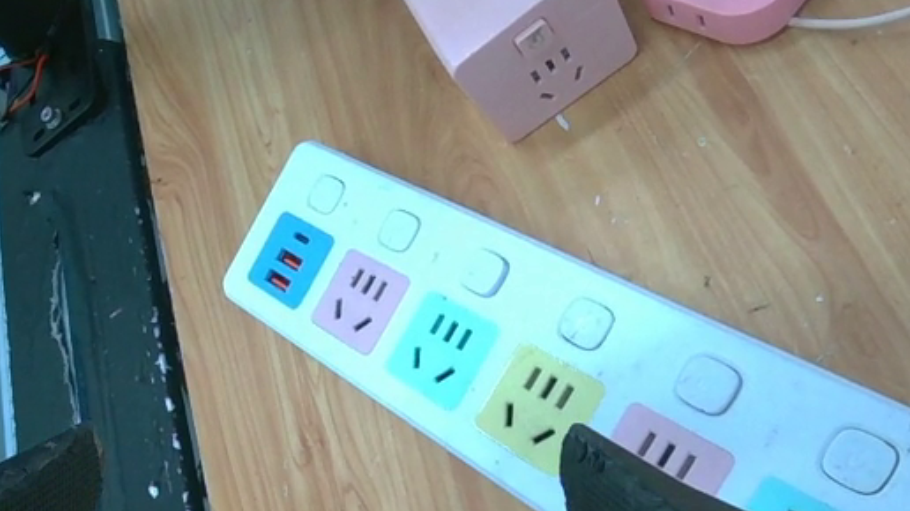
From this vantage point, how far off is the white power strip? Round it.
Roughly 28 cm from the viewpoint.
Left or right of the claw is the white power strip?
The white power strip? right.
